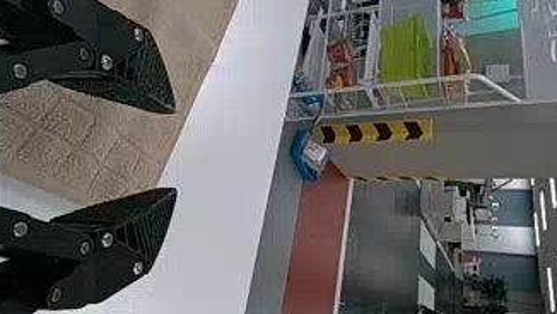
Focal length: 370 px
Depth-wise, which is further back, the point at (x=545, y=186) or the point at (x=405, y=166)?
point at (x=545, y=186)
Determine the additional camera distance of the point at (x=375, y=294) over the point at (x=458, y=156). Report lengths in centimetres.
154
Guess how far the point at (x=458, y=214) is from the lens. Report lengths in centimetres.
784
Give me the range from the camera to the point at (x=275, y=250). Report lengths in centimetres.
222
I want to know how far the point at (x=467, y=267) is from the camera. Report lengths in centimetres.
1199
